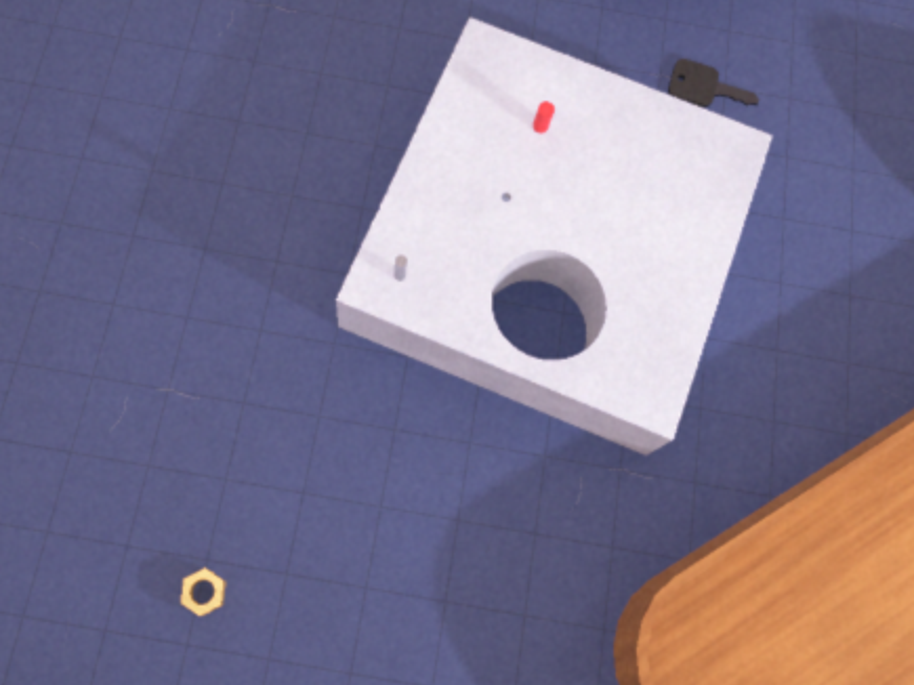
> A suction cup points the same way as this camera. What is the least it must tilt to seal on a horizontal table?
16 deg
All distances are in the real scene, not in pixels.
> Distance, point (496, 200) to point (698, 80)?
146 mm
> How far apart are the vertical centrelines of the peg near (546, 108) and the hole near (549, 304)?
85 mm
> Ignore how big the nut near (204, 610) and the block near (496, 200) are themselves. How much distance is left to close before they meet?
119 mm
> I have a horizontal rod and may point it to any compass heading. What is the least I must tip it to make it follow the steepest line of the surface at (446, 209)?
0 deg
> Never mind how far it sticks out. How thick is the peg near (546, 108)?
8 mm
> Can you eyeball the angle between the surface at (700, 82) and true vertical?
90 deg
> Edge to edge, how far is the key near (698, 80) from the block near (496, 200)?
26 mm
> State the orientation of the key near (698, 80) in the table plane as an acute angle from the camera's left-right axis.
17 deg
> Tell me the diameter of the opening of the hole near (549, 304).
50 mm
